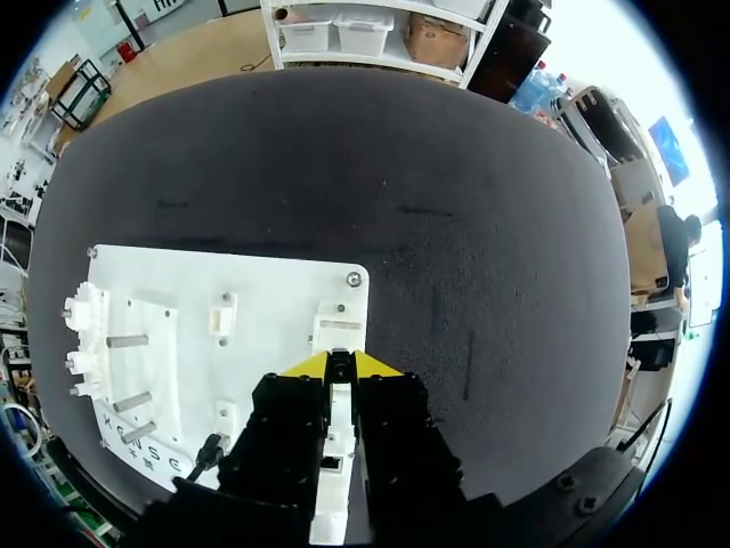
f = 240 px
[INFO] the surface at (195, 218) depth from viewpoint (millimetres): 165
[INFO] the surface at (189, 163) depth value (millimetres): 173
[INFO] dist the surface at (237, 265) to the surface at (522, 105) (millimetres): 1778
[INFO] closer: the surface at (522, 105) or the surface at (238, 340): surface at (238, 340)
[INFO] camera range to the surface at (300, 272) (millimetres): 155
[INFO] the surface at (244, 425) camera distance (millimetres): 133
